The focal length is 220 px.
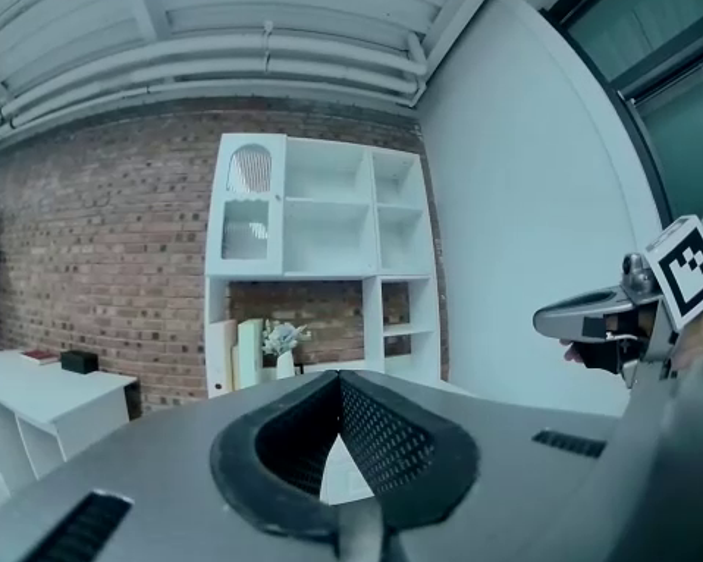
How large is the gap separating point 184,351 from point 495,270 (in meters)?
1.671

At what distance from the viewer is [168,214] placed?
96.1cm

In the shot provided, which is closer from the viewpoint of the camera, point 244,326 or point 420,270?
point 244,326

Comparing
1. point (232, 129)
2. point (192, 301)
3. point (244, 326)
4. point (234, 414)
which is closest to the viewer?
point (234, 414)

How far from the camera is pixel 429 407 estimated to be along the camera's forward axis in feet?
0.251

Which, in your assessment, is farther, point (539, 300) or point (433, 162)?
point (433, 162)

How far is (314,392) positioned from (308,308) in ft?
3.566

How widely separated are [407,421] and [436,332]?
1030 mm

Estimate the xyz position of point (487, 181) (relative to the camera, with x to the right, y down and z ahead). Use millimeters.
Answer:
(753, -528, 1043)

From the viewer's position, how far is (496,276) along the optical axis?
107.0 cm

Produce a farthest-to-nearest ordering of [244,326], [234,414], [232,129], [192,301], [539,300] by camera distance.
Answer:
[232,129], [192,301], [539,300], [244,326], [234,414]

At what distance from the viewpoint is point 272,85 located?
1141 millimetres

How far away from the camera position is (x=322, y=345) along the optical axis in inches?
45.55

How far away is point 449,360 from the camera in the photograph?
1.419 metres

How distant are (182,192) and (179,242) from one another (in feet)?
0.975

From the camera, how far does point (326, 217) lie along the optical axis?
1087 mm

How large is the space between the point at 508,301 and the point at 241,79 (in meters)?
2.025

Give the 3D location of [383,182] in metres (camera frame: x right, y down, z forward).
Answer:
(0.200, -0.589, 1.253)

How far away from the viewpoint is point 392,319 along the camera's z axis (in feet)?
4.184

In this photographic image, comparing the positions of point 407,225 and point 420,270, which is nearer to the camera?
point 420,270

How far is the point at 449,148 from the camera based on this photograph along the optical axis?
4.149 feet

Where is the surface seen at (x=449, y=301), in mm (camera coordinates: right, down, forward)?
(650, 142, 1420)

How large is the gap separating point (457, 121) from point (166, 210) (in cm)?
184.3
